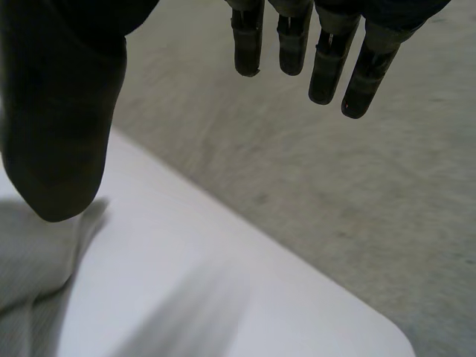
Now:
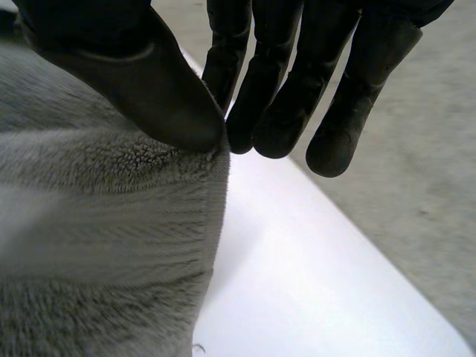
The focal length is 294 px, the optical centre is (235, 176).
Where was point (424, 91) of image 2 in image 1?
[317, 144]
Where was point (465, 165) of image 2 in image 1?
[359, 192]
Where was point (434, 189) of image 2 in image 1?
[344, 214]
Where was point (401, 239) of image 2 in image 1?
[333, 258]
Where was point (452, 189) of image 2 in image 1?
[356, 211]
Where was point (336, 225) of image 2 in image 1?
[280, 259]
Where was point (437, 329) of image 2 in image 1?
[373, 324]
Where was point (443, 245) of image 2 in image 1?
[363, 256]
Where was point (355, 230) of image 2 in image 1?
[297, 260]
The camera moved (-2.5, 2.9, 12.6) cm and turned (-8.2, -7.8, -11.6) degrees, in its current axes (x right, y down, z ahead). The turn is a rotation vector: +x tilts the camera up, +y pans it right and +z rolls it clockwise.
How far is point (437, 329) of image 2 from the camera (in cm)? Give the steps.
Same point in image 1: (373, 324)
Lens distortion: small
Corrected for the turn = (373, 324) rotated by (8.2, 7.8, 11.6) degrees = (384, 311)
Parallax in x = 384 - 437 = -53 px
Pixels from centre = 384 - 235 = 149 px
Depth = (focal length · move right - pixels from centre · move ahead) / parallax = (294 · (-2.5) - 149 · 12.6) / (-53) = (-735 - 1877.4) / (-53) = -2612.4 / (-53) = 49.3 cm
